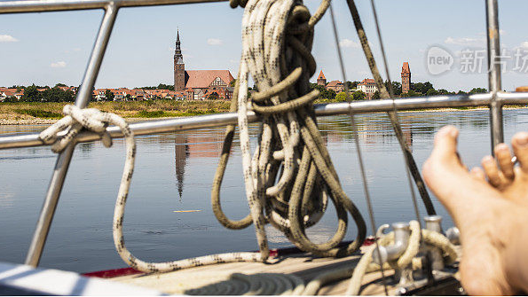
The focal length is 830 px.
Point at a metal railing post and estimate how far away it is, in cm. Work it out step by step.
Position in the image: (69, 150)
Opposite edges: (30, 265), (112, 3)
Size in pixels = sqrt((112 - 30)**2 + (265 - 3)**2) = 275 px
Actual size ~ 56.6 cm
Distance from the camera = focal length * actual size / size in pixels = 830 * 56.6 / 275 = 170.8 cm
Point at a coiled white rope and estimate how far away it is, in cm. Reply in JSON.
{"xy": [285, 121], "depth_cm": 184.6}
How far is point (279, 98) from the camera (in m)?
1.842
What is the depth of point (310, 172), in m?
1.836
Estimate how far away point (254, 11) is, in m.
1.873
